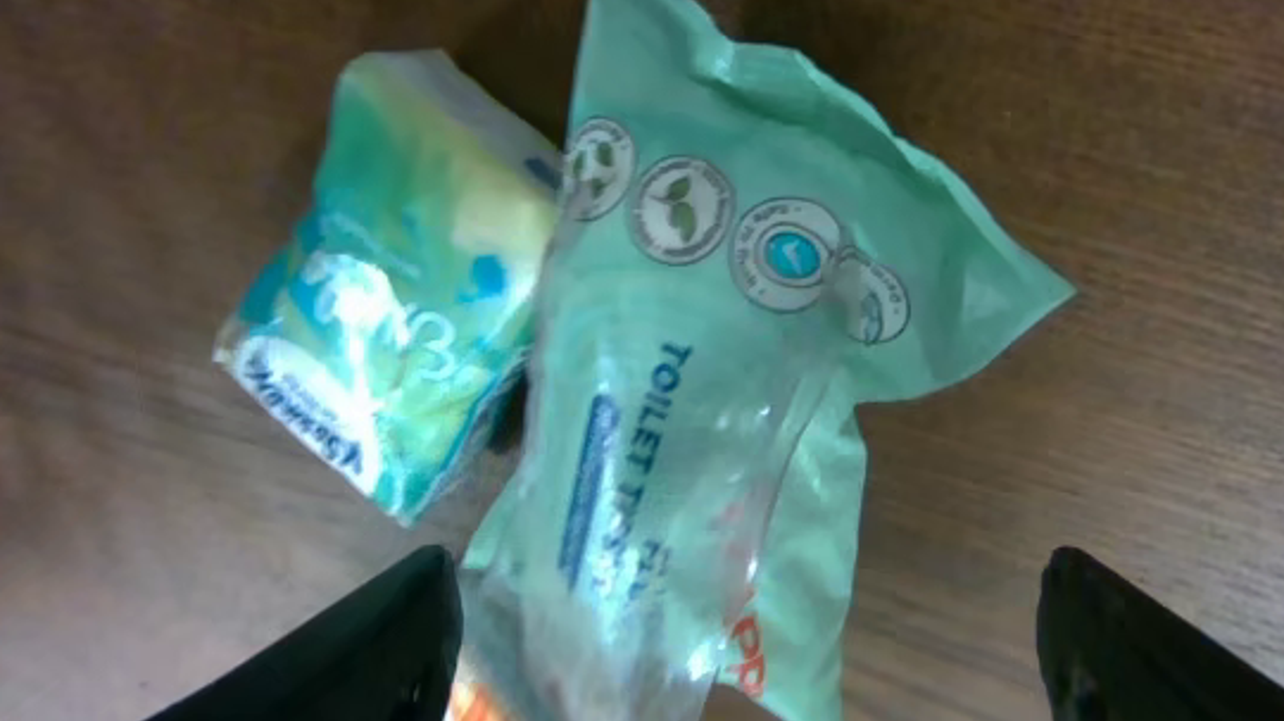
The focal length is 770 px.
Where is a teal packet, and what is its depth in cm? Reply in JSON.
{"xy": [376, 334], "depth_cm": 13.1}
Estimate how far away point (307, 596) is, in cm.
20.1
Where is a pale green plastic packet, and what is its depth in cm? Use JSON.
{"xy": [788, 279], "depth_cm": 9.4}
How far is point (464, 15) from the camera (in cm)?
14.9
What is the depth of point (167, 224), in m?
0.183
